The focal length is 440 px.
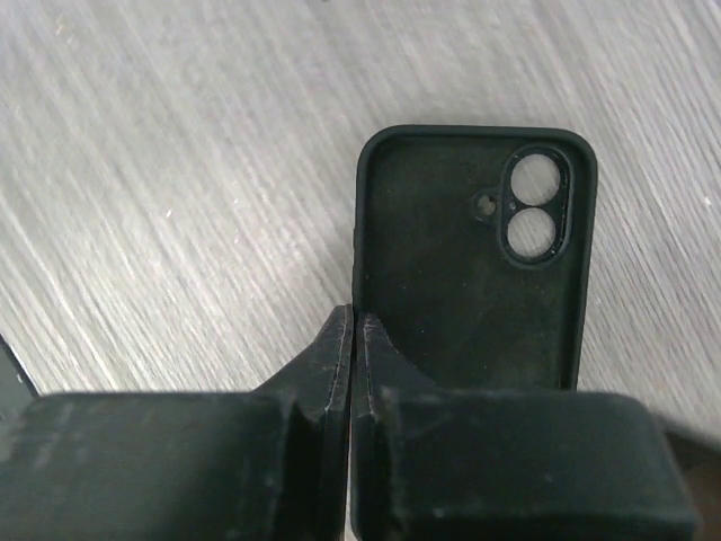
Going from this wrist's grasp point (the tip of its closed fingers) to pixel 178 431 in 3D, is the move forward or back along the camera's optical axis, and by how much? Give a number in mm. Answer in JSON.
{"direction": "back", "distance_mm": 117}

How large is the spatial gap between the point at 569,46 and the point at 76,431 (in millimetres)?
167

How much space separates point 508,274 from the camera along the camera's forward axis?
0.153 metres

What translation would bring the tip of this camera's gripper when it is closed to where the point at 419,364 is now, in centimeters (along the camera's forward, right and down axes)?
(1.0, 2.4, 1.6)

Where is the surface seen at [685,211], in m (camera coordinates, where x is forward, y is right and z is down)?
(0.149, 0.110, -0.020)

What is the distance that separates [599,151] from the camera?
0.485 ft

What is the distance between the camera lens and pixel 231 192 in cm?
15.6

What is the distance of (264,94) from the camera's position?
0.497 feet

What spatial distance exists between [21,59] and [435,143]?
14.8 centimetres

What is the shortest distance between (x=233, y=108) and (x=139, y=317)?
84 millimetres

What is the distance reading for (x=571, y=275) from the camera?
6.00 inches

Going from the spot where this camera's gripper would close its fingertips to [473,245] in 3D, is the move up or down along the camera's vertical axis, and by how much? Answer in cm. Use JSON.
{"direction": "up", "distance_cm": 2.7}

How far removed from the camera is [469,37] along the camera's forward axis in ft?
0.478

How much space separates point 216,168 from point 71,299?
7.5 cm

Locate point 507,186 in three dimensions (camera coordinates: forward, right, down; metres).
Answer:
(0.150, 0.049, -0.028)

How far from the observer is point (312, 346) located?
0.353 feet

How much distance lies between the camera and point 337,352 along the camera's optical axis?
10.3 cm

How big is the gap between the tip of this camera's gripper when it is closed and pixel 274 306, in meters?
0.032

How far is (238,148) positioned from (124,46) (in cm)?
5.3

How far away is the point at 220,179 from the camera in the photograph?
0.511ft

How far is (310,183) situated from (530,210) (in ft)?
0.251

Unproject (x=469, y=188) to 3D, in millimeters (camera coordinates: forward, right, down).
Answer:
(150, 36, -28)
